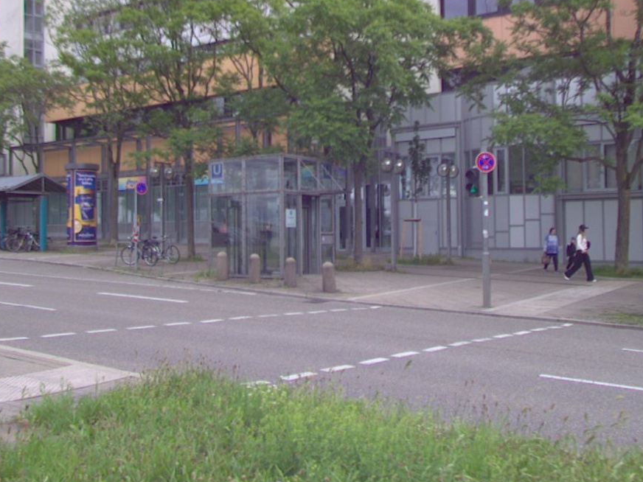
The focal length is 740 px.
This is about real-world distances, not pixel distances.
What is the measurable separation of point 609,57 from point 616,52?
546 millimetres

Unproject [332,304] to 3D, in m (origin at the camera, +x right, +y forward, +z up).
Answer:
(0.26, 16.64, -1.37)

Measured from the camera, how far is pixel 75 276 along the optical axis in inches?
965

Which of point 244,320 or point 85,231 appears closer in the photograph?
point 244,320

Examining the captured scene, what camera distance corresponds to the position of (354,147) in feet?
75.8

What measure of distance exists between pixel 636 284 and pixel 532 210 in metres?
9.52

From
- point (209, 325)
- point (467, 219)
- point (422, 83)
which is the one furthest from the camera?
point (467, 219)

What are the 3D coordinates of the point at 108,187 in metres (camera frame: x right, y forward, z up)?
(-12.59, 43.13, 3.06)

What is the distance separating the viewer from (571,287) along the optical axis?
68.3 ft

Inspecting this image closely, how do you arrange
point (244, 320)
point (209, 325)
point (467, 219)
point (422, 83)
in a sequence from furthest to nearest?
point (467, 219), point (422, 83), point (244, 320), point (209, 325)

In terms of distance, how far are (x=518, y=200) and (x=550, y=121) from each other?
7.91m

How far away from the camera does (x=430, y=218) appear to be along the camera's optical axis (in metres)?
34.0

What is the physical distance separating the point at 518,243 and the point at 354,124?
375 inches

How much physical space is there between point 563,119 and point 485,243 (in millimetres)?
7993

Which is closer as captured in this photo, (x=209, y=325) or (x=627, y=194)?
(x=209, y=325)

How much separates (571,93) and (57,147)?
3272 centimetres

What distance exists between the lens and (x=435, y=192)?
34016 millimetres

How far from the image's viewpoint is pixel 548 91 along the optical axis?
25.3 m

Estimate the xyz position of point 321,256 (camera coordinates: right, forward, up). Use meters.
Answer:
(0.01, 22.37, -0.47)

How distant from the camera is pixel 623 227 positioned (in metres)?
29.2

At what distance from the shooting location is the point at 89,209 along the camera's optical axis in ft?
115

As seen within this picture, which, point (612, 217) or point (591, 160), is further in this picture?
point (612, 217)

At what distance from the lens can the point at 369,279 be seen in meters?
21.8
